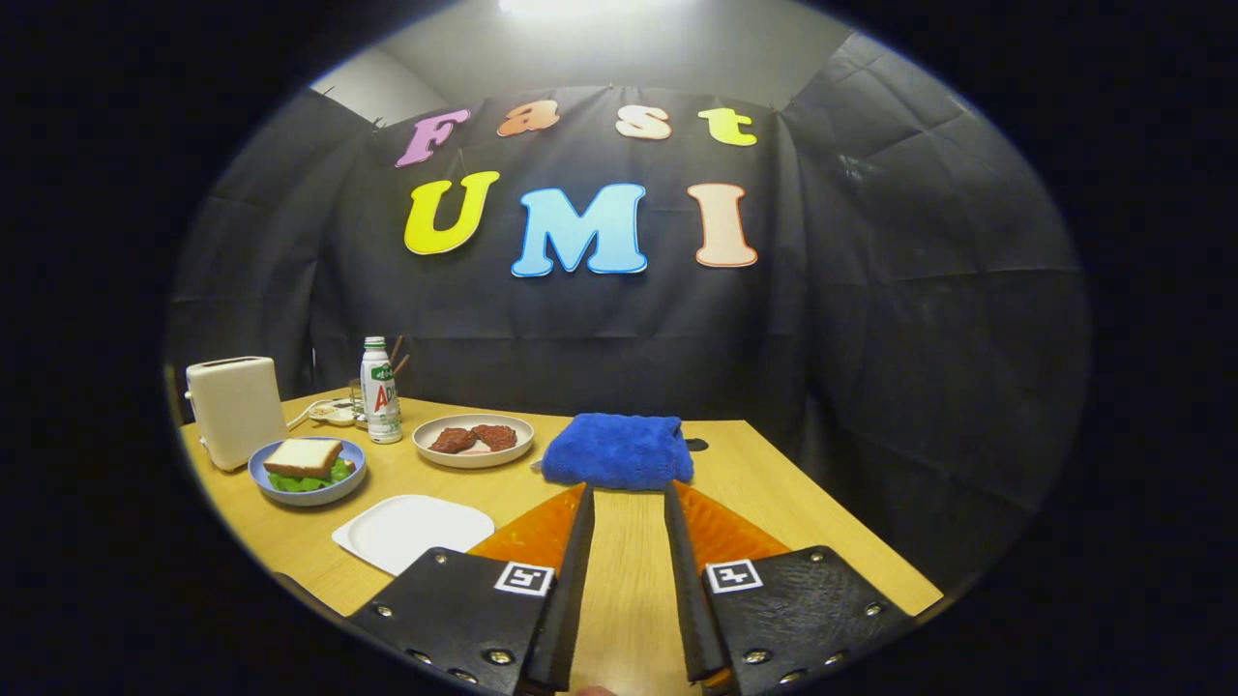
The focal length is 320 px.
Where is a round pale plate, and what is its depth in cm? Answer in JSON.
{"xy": [473, 441], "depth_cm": 46.9}
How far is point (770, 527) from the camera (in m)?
0.26
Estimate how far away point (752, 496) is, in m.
0.33
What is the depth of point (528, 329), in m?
0.74
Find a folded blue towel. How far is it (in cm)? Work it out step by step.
Position in the image: (619, 450)
Edges: (546, 449), (689, 456)
Apparent size = √((689 − 546)² + (456 − 449)²) = 143 px
Physical size ≈ 18.1 cm
Distance = focal length × physical size ÷ apparent size = 320 × 18.1 ÷ 143 = 40.5 cm
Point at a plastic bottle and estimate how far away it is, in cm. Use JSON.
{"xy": [380, 391], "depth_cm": 40.5}
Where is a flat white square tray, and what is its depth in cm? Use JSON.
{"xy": [411, 530], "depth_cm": 20.8}
